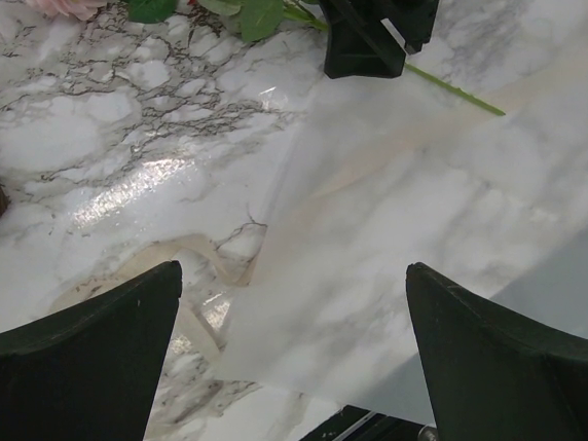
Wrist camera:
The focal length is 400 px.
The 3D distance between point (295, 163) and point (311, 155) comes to 1.7 cm.
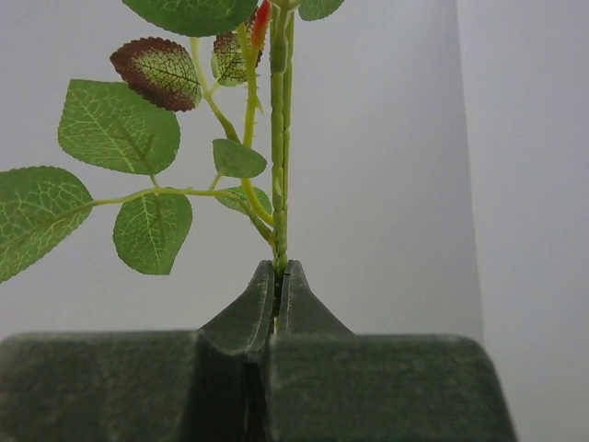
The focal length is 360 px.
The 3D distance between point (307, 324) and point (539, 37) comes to 53.9 cm.
